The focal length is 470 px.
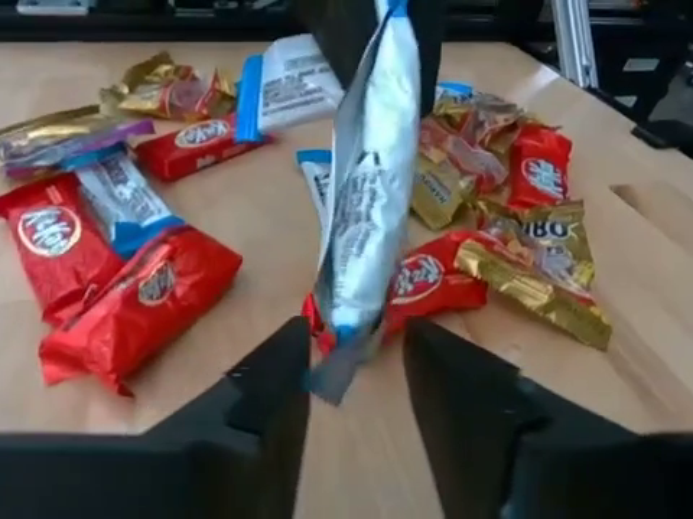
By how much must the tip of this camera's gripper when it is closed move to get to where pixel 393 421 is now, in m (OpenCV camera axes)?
(0.013, 0.033, 0.044)

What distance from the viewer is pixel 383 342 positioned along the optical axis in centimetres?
17.8

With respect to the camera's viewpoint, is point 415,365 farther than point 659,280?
No

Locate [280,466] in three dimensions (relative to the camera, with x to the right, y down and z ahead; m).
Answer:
(-0.010, 0.031, 0.068)

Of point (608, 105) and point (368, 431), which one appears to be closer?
point (368, 431)

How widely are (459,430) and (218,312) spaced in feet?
0.398

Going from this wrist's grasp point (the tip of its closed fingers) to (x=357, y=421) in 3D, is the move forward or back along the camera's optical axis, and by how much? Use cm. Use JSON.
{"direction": "forward", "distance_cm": 4.2}

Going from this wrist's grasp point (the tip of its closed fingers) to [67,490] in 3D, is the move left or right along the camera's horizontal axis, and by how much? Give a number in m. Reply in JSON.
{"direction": "left", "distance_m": 0.024}

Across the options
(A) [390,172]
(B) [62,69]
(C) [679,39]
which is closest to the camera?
(A) [390,172]

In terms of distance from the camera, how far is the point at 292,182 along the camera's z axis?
0.820ft

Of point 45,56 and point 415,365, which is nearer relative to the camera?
point 415,365

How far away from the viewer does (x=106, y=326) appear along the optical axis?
145 millimetres

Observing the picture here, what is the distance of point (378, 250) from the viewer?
86 millimetres

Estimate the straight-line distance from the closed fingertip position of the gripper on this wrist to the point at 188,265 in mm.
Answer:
89

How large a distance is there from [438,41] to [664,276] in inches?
6.95

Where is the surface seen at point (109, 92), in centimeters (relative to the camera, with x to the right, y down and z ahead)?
(-14.5, -10.2, 27.6)

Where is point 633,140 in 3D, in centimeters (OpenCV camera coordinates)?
(20.2, -8.4, 34.4)

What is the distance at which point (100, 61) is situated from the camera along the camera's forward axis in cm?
33.5

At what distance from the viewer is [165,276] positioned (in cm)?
16.4

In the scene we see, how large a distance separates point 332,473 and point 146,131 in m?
0.189

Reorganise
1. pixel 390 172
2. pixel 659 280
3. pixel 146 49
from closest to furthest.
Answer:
pixel 390 172 → pixel 659 280 → pixel 146 49

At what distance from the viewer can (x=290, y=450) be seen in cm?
7.6

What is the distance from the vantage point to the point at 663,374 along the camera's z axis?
0.608ft

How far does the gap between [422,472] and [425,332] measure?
69 mm

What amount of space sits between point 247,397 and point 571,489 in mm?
42

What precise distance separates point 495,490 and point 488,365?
21mm

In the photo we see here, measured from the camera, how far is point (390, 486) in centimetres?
13.8
